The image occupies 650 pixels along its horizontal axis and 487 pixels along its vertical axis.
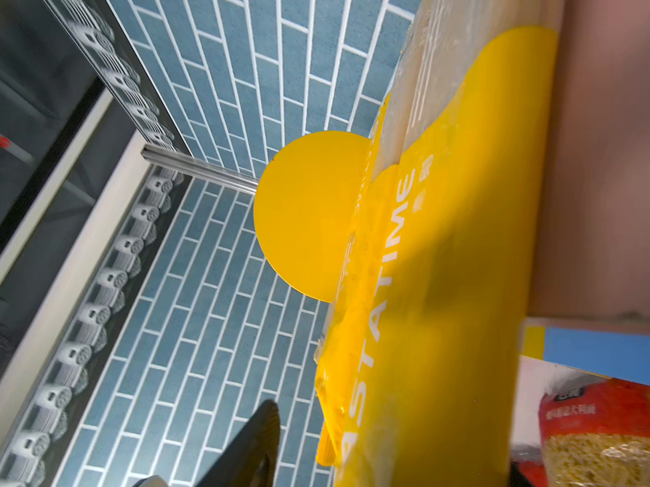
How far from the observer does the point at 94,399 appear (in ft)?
2.006

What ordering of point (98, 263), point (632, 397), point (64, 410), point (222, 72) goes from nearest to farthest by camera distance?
point (632, 397) → point (222, 72) → point (64, 410) → point (98, 263)

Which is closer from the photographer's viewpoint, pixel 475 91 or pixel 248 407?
pixel 475 91

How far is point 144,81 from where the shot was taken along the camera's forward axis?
55.4 centimetres

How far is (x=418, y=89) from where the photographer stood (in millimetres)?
151

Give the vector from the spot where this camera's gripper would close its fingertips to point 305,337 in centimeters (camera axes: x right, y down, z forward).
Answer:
(-5.3, 17.0, 60.3)

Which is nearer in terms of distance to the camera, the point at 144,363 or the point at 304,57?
the point at 304,57

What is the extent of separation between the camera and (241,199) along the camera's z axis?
78.0 centimetres

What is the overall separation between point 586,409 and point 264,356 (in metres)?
0.604

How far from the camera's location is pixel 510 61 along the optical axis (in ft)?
0.243

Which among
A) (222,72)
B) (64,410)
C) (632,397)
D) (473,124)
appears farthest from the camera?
(64,410)

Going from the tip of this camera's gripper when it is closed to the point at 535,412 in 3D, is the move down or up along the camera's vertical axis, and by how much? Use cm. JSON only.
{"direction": "down", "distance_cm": 23.4}

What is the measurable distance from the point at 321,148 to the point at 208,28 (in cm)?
24.3

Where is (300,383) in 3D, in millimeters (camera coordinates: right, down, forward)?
(-55, 317, 663)

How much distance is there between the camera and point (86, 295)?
0.667 metres

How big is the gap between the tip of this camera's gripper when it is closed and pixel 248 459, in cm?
3.6

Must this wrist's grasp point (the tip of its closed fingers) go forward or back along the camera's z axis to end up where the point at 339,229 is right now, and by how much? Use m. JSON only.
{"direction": "forward", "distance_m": 0.233}

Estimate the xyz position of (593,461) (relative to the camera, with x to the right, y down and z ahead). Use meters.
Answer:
(0.338, 0.257, 0.301)

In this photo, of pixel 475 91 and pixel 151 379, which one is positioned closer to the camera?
pixel 475 91

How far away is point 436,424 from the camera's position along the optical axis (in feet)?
0.196

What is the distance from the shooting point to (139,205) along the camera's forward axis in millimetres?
742

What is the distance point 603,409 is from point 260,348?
0.629 meters

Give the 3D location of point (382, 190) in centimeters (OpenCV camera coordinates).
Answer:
(3.7, -3.1, 17.2)

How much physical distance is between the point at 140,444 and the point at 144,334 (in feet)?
0.674

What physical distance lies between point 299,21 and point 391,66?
0.425ft

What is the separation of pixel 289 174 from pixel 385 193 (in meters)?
0.194

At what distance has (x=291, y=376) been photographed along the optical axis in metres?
0.666
